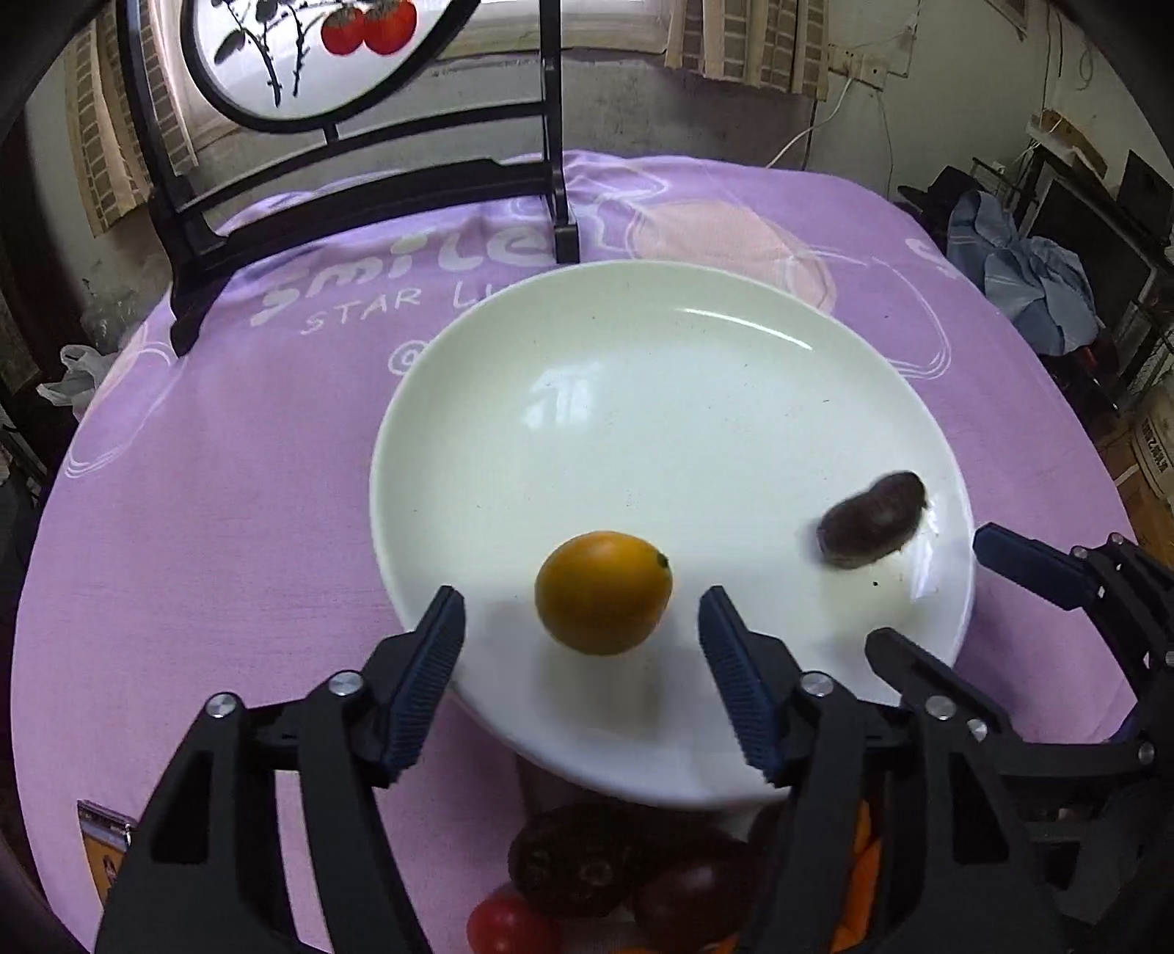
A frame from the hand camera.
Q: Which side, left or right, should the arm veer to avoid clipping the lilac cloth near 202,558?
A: Right
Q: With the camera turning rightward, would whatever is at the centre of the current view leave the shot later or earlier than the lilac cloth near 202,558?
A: Later
